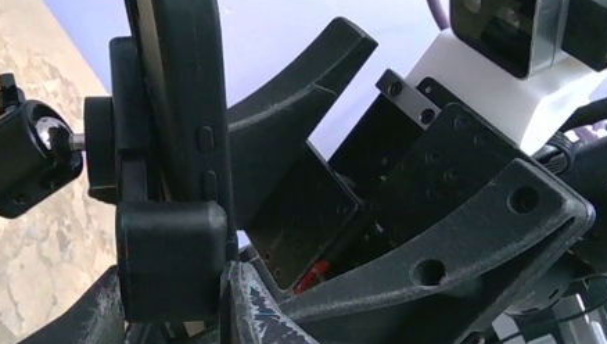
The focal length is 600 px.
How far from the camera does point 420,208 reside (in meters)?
0.213

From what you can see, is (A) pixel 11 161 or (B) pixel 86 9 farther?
(B) pixel 86 9

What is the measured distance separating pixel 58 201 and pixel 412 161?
382 mm

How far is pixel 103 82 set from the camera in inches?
29.62

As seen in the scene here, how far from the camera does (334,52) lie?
232 millimetres

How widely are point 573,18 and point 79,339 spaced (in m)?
0.173

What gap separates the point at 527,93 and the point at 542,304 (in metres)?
0.131

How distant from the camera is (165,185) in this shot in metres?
0.142

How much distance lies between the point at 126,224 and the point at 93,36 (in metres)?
0.683

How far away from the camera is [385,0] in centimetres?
72.9

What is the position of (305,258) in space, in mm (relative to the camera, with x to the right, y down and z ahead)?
(0, 34, 237)

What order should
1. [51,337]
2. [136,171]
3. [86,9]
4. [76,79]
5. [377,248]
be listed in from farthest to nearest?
[86,9], [76,79], [377,248], [136,171], [51,337]

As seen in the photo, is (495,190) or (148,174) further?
(495,190)

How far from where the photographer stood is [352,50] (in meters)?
0.231

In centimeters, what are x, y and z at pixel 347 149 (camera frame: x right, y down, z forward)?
(1.6, -0.9, 24.4)

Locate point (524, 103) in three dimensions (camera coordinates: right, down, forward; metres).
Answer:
(0.071, -0.023, 0.209)

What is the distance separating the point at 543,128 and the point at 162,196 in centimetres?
13.4

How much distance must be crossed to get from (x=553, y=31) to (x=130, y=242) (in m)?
0.147

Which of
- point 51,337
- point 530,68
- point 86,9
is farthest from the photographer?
point 86,9

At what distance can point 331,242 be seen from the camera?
0.232 metres

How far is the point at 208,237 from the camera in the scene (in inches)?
5.06

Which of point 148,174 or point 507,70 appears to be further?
point 507,70

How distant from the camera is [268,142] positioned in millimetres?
228
